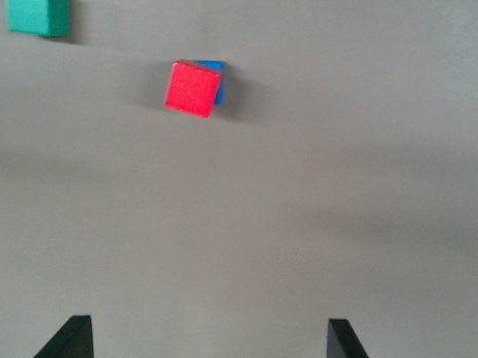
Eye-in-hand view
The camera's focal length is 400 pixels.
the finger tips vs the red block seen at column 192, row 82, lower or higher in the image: lower
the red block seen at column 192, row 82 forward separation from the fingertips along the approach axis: 27.6 cm
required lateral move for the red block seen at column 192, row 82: left
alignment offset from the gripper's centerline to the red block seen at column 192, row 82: left: 3.7 cm, up: 13.5 cm
